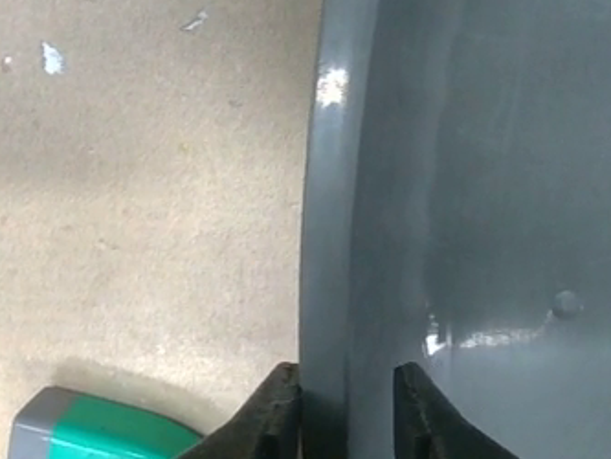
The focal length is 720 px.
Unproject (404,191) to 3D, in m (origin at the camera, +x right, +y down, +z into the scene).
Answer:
(0.022, -0.008, 0.162)

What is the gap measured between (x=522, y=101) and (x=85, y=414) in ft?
0.439

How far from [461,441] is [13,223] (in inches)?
5.47

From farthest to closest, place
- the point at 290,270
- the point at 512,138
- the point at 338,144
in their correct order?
the point at 290,270 > the point at 512,138 > the point at 338,144

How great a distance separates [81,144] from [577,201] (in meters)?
0.121

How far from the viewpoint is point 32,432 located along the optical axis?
182mm

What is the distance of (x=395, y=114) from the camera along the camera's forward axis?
0.155 meters

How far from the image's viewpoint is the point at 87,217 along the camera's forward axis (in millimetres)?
189

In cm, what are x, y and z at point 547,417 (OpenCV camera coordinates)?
(6.2, 4.8, 17.6)

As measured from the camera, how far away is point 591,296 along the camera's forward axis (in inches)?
6.69

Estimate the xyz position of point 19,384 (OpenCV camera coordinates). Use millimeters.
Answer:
(-79, 43, 202)

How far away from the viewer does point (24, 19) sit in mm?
180

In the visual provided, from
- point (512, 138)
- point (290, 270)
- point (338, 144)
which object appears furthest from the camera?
point (290, 270)

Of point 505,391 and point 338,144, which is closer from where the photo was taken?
point 338,144

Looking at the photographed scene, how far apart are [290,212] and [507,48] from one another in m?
0.064

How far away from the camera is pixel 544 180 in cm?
16.6

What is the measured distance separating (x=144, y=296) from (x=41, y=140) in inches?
1.82

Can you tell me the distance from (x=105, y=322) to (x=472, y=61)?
115 mm

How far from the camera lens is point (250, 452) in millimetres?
94

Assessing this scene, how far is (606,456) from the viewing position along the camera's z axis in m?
0.177

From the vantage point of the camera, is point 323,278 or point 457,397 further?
point 457,397

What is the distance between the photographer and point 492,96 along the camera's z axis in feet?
0.536
